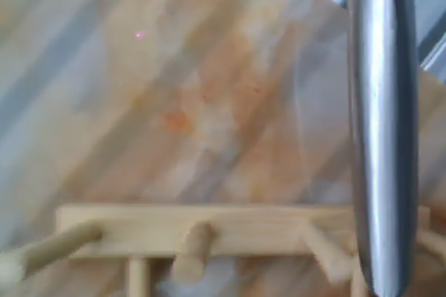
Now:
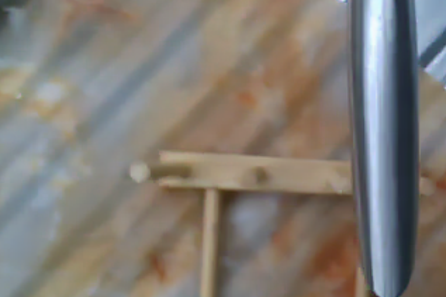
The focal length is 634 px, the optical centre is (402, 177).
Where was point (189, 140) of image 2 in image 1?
[99, 186]
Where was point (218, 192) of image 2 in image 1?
[146, 261]
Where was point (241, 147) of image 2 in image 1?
[176, 192]
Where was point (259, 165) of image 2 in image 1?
[204, 218]
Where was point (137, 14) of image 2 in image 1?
[7, 10]
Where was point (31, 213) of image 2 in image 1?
out of view
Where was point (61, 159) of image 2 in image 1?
out of view
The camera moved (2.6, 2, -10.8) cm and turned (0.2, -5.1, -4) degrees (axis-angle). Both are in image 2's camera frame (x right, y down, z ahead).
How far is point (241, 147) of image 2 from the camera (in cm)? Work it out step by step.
Same point in image 1: (176, 192)
Lens distortion: small
Without the rotation = (176, 192) rotated by (-0.2, 5.1, 4) degrees = (237, 180)
Shift in y = 180 - 147 = 33 px
Pixels from centre = 180 - 177 = 3 px
Depth = (focal length × move down - pixels from centre × move ahead) / shift = (634 × 2 - 3 × (-10.8)) / 33 = (1268 - (-32.4)) / 33 = 1300.4 / 33 = 39.4 cm
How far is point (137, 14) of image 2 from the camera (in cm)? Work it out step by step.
Same point in image 1: (7, 10)
Lens distortion: small
Without the rotation = (7, 10) rotated by (-0.2, 5.1, 4) degrees = (93, -4)
Shift in x = 93 - 137 = -44 px
Pixels from centre = 93 - 402 = -309 px
Depth = (focal length × move right - pixels from centre × move ahead) / shift = (634 × 2.6 - (-309) × (-10.8)) / (-44) = (1648.4 - 3337.2) / (-44) = -1688.8 / (-44) = 38.4 cm
